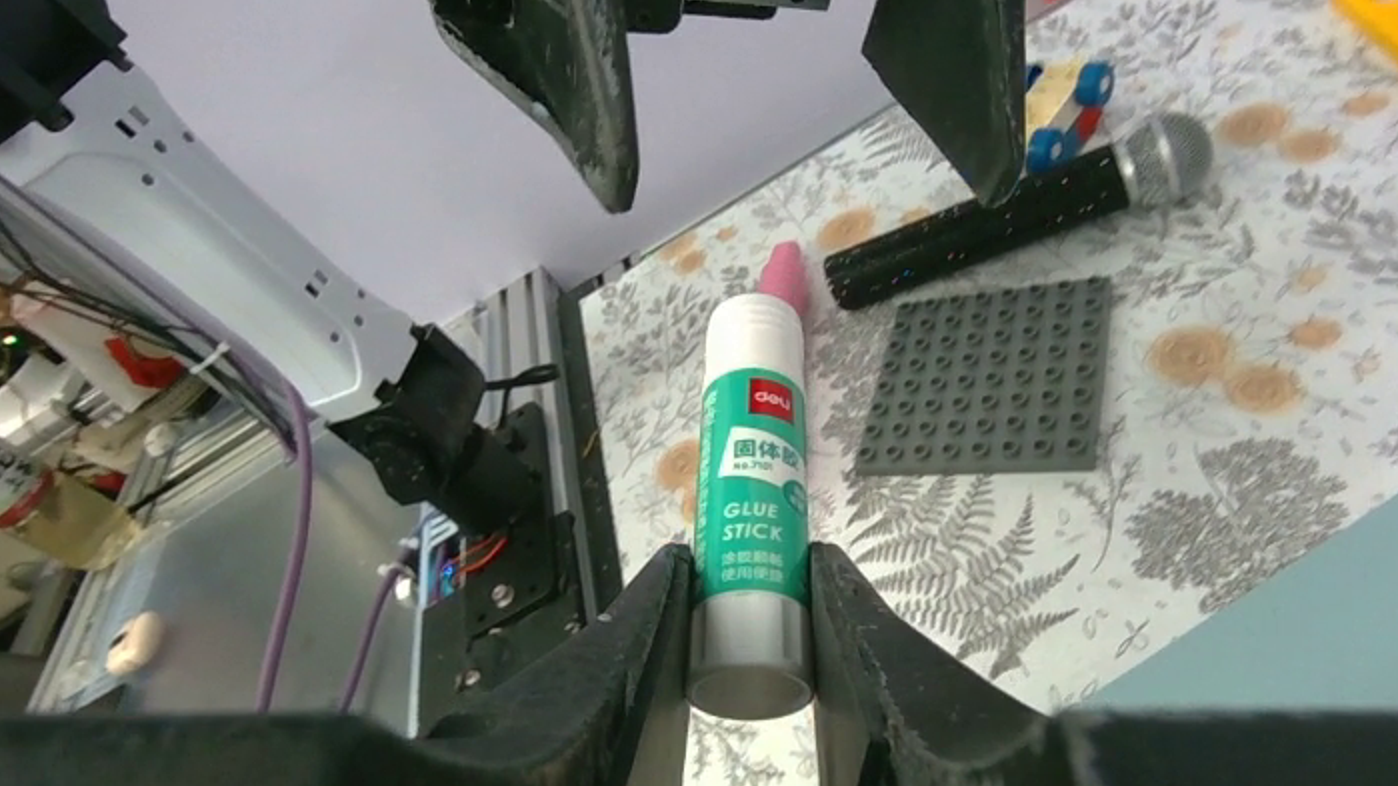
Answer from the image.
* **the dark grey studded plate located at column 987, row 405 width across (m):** 0.13
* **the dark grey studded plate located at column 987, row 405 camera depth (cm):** 46
